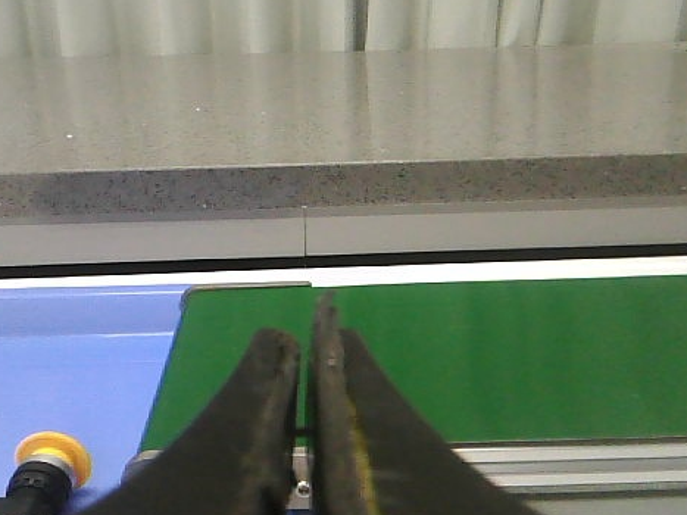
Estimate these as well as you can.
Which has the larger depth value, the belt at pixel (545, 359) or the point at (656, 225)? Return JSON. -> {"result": "point at (656, 225)"}
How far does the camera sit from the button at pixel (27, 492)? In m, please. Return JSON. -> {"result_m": 0.346}
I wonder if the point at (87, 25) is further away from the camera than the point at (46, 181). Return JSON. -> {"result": true}
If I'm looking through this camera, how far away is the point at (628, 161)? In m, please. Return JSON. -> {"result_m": 0.606}
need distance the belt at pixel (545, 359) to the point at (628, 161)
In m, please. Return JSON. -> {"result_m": 0.297}
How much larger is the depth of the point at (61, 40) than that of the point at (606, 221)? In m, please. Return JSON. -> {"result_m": 0.495}
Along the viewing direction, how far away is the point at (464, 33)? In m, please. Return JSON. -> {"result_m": 1.154}
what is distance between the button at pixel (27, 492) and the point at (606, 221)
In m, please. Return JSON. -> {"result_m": 0.490}
